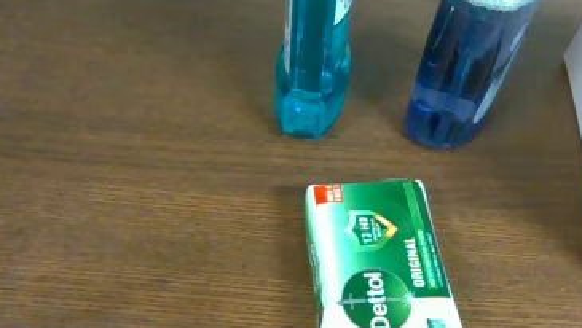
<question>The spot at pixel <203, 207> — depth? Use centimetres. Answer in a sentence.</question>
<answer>The spot at pixel <203, 207> has a depth from the camera of 26.0 centimetres.</answer>
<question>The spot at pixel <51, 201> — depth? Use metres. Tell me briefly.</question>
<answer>The spot at pixel <51, 201> sits 0.259 metres from the camera.</answer>
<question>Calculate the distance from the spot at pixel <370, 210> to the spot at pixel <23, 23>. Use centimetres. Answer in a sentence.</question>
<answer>The vector from the spot at pixel <370, 210> to the spot at pixel <23, 23> has a length of 26.0 centimetres.</answer>
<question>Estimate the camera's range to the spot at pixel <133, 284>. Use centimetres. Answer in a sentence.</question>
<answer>From the lens, the spot at pixel <133, 284> is about 23.2 centimetres away.</answer>
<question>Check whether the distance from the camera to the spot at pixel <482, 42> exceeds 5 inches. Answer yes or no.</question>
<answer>yes</answer>
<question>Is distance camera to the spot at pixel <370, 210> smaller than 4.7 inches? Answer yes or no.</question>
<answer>no</answer>
